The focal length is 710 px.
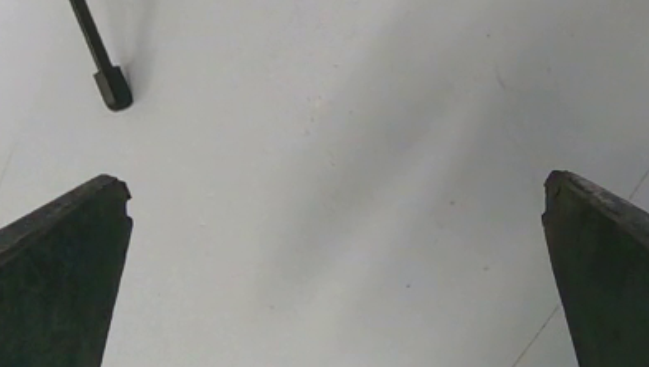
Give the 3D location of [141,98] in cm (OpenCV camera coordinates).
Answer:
(-9.1, -4.3, 35.3)

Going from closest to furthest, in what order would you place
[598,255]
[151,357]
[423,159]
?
[598,255]
[423,159]
[151,357]

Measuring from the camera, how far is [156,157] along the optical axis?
0.343 meters

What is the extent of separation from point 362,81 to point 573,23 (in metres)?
0.091

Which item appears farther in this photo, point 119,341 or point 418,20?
point 119,341

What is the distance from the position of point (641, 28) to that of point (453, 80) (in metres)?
0.075

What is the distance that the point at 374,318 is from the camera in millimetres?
290

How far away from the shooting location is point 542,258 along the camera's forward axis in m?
0.268

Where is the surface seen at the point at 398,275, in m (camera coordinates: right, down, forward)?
(0.030, 0.036, 0.289)

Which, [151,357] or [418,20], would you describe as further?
[151,357]

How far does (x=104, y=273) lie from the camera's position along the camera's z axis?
136mm

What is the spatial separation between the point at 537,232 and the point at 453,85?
0.224ft

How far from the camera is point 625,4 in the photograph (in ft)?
0.882

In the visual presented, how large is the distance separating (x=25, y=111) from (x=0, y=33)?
0.055 meters

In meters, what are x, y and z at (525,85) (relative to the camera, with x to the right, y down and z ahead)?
(0.081, -0.039, 0.280)

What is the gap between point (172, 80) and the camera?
13.64 inches

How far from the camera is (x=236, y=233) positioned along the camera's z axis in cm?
32.0

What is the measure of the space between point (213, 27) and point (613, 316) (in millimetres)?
267

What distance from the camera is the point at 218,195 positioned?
327 millimetres

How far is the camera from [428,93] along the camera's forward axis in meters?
0.295

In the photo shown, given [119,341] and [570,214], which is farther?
[119,341]

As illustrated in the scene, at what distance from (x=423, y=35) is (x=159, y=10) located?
0.465 ft

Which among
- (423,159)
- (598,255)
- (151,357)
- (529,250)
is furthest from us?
(151,357)
